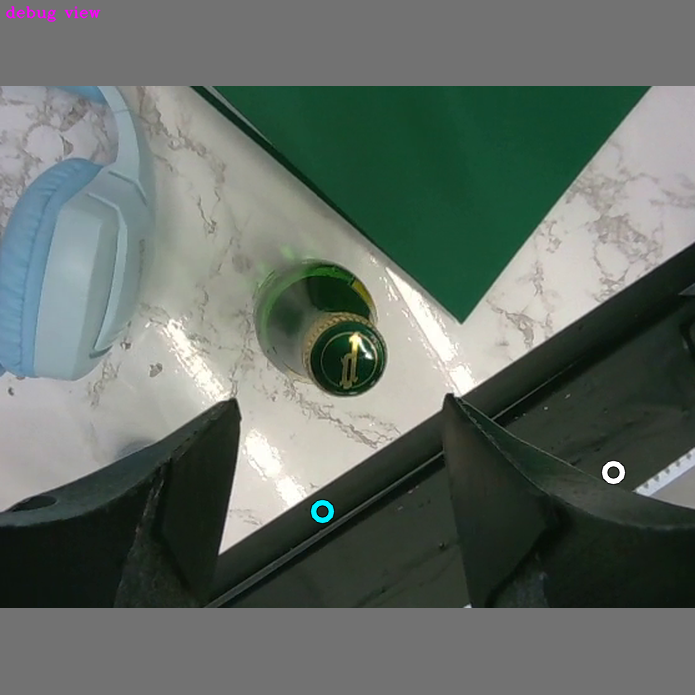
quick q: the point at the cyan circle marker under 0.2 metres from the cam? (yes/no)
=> No.
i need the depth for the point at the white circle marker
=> 0.40 metres.
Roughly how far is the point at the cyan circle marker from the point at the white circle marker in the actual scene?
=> 0.24 metres.
